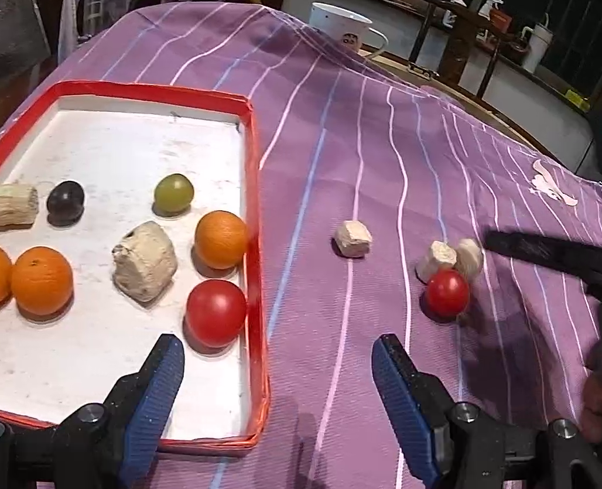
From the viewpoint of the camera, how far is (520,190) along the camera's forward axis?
44.1cm

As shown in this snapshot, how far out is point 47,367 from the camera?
138 millimetres

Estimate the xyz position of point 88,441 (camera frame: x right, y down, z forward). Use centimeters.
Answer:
(-4.6, 4.4, 6.0)

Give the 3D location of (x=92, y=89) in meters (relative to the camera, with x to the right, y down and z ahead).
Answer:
(-0.199, -0.152, 0.283)

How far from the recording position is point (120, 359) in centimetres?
15.6

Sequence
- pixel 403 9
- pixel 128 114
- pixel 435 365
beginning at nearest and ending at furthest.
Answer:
pixel 435 365, pixel 128 114, pixel 403 9

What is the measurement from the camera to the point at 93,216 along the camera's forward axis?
0.692 ft

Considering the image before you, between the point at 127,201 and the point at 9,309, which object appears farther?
the point at 127,201

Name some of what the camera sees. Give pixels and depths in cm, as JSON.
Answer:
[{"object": "dark plum", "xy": [66, 201], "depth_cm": 19.0}, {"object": "red-rimmed white tray", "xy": [255, 226], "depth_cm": 21.2}, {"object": "green fruit", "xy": [174, 192], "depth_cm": 22.1}, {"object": "white mug", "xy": [341, 23], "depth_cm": 47.4}, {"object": "red tomato", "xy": [216, 312], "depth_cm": 16.4}]

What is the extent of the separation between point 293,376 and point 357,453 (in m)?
0.05

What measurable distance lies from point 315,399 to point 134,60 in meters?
0.39

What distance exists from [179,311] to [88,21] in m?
0.55

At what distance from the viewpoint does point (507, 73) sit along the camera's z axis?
4.458 ft

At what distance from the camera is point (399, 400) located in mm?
90

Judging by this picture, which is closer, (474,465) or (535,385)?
(474,465)

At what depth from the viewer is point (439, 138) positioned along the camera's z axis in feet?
1.46

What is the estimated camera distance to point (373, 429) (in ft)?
0.56

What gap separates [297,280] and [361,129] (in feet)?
0.81
